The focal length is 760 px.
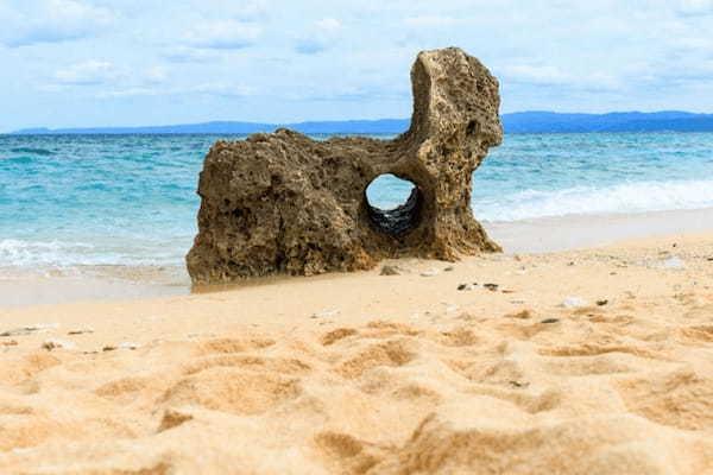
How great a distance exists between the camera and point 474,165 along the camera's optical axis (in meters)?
7.16

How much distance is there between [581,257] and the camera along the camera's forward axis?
711 centimetres

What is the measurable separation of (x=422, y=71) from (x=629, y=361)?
4719 millimetres

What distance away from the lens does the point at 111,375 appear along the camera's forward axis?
3.07 metres

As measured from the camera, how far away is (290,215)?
21.7ft

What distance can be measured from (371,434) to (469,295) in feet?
10.2

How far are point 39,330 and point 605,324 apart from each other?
3381mm

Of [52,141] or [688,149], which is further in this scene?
[52,141]

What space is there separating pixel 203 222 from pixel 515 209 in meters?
7.43

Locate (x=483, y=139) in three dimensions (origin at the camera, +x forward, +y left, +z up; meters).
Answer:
(7.17, -1.20, 0.93)

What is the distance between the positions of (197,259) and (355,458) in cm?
500

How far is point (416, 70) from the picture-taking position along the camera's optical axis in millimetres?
7199

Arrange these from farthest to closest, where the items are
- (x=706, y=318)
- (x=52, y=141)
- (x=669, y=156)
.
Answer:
(x=52, y=141) > (x=669, y=156) > (x=706, y=318)

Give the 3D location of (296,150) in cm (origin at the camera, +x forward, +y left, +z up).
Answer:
(683, 54, 79)

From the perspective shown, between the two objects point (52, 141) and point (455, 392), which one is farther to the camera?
point (52, 141)

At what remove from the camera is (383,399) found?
254 centimetres

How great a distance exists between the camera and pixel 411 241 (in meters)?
7.30

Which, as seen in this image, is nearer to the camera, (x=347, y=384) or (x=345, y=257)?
(x=347, y=384)

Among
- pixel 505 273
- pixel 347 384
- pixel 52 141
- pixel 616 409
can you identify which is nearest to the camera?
pixel 616 409

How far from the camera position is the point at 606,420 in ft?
6.38

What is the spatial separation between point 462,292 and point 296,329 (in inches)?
67.5

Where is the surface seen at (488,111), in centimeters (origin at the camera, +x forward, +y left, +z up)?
(713, -125, 119)

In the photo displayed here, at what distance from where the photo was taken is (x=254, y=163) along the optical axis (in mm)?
6527
